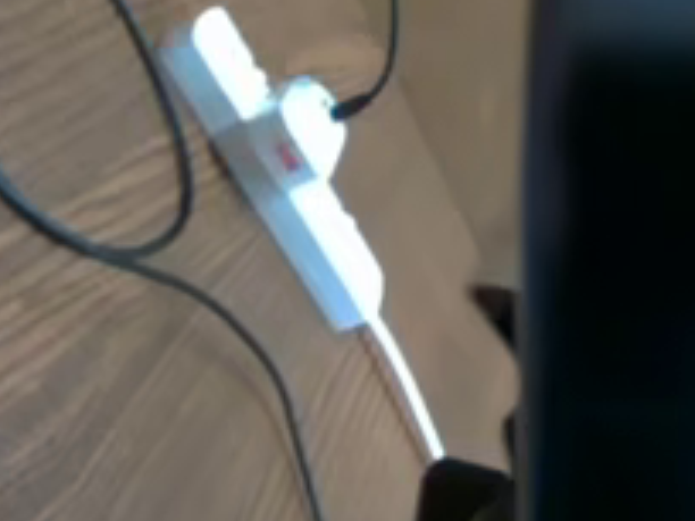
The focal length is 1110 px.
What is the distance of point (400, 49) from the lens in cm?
102.3

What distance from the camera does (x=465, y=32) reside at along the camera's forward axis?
100.5 cm

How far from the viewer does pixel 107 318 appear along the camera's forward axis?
1.622ft

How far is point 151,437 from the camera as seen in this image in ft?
1.614

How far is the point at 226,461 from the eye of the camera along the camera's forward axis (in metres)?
0.536

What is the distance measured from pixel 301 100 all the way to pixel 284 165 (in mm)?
39

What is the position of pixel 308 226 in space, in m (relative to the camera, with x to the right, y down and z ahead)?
(-0.020, -0.021, 0.662)

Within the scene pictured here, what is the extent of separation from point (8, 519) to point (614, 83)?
0.392 meters

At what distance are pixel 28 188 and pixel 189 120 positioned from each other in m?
0.157

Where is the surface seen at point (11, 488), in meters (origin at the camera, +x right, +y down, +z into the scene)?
(-0.111, 0.077, 0.411)

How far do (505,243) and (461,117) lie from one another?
131mm

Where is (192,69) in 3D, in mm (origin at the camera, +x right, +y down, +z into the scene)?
(-81, -104, 617)

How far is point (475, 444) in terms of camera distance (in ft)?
2.809

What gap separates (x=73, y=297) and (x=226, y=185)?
174 millimetres

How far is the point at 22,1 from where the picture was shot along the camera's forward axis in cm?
52.2

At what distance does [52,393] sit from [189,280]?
0.419 feet

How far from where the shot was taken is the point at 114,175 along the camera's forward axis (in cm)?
54.0

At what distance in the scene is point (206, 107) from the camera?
0.627m
